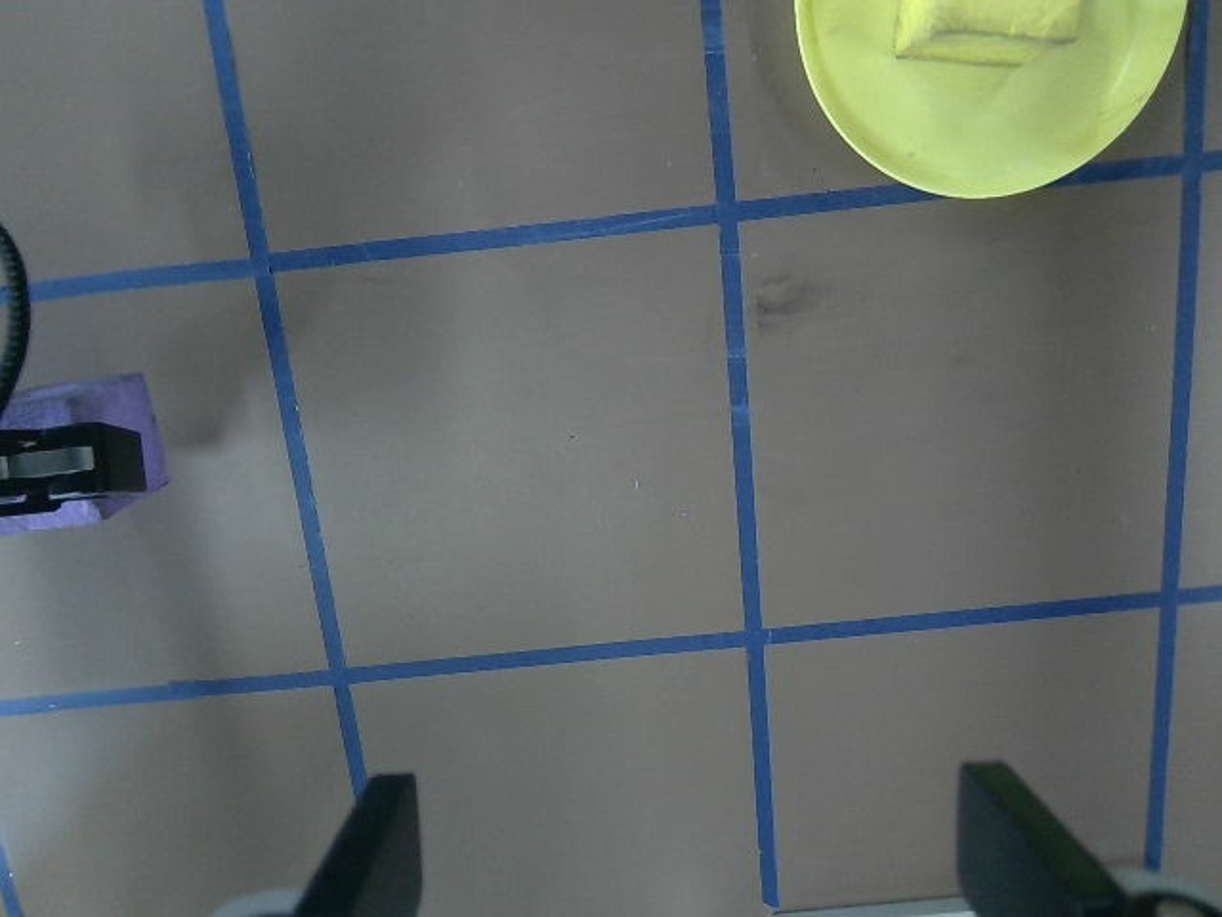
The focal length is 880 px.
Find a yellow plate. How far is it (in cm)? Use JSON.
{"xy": [993, 113], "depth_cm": 43.8}
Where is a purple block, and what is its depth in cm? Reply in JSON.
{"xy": [77, 405], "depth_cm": 41.8}
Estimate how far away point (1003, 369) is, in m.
0.48
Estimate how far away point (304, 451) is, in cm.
49.0
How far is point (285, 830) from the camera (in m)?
0.55
